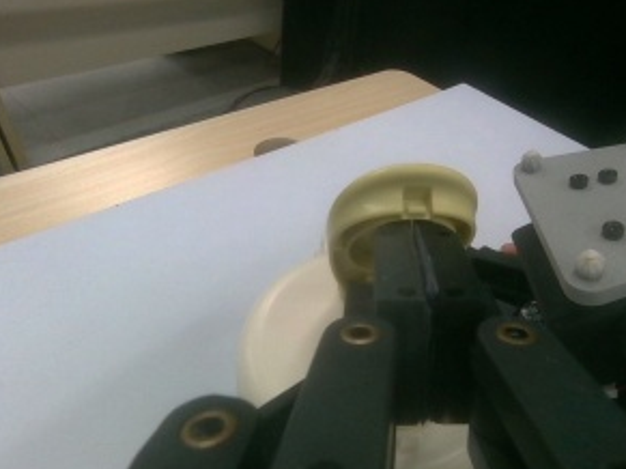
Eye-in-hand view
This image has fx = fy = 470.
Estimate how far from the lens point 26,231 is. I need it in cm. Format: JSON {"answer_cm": 34}
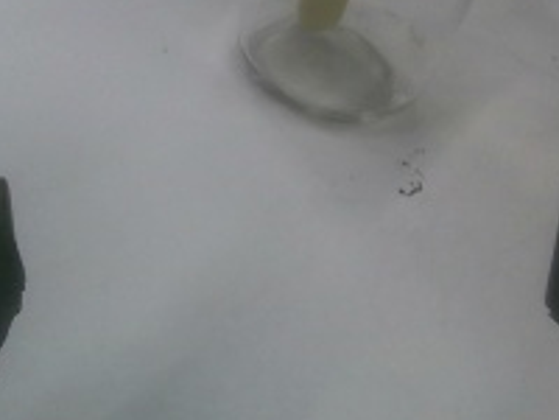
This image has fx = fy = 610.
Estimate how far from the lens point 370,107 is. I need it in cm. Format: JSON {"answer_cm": 25}
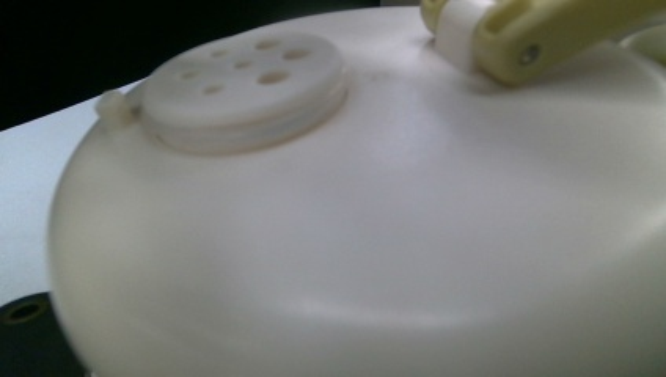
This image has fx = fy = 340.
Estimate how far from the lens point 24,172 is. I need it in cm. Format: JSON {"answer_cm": 26}
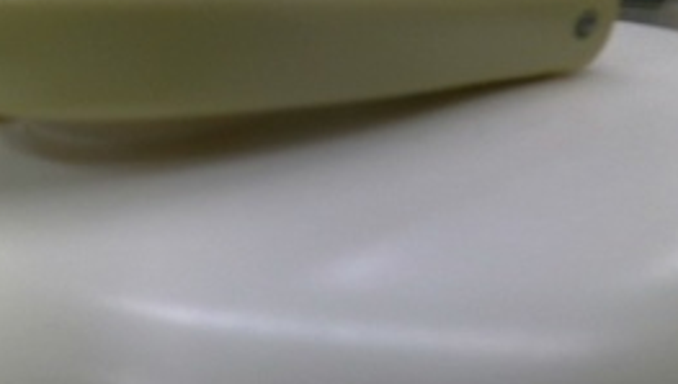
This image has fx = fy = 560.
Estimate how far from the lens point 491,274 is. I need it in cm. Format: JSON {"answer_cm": 5}
